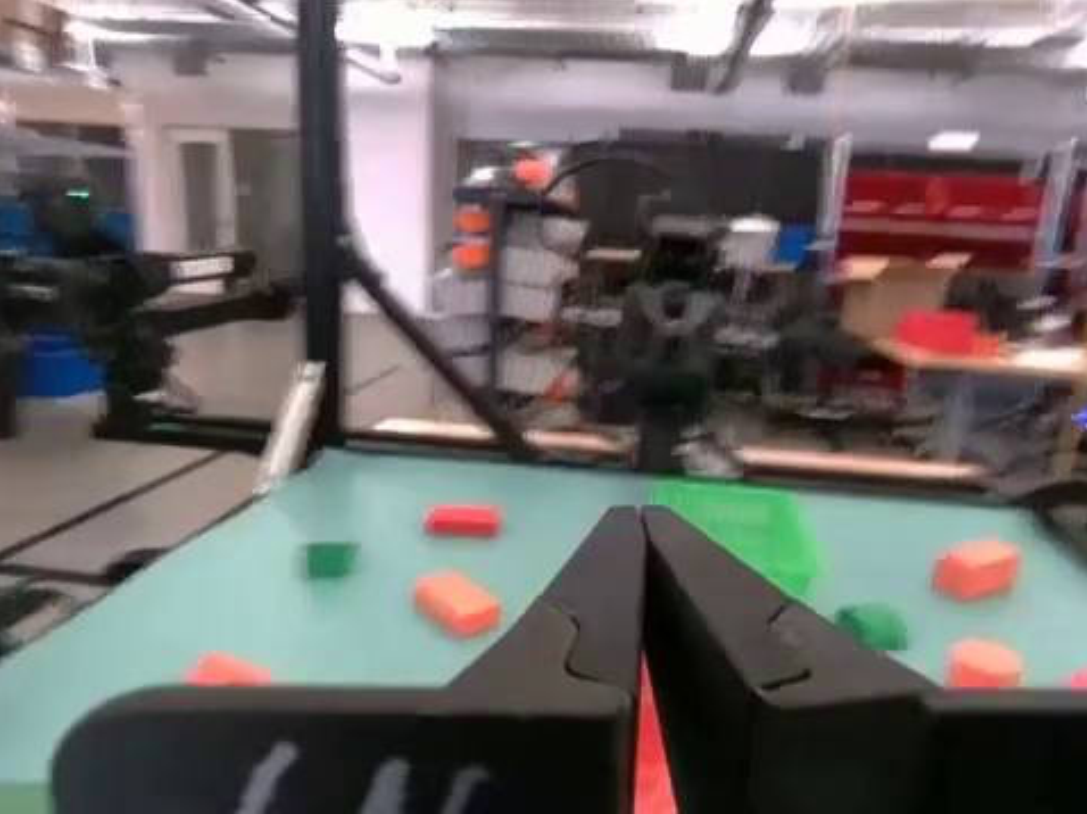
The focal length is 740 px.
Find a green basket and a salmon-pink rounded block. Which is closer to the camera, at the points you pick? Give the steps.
Green basket: pixel (751, 519), depth: about 59.9 cm
Salmon-pink rounded block: pixel (983, 667), depth: about 35.2 cm
Compare the depths: 35.2 < 59.9
Closer to the camera: salmon-pink rounded block
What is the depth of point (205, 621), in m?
0.459
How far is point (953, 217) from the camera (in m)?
3.898
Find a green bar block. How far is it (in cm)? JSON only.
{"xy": [330, 553], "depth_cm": 52.9}
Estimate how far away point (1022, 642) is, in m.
0.490
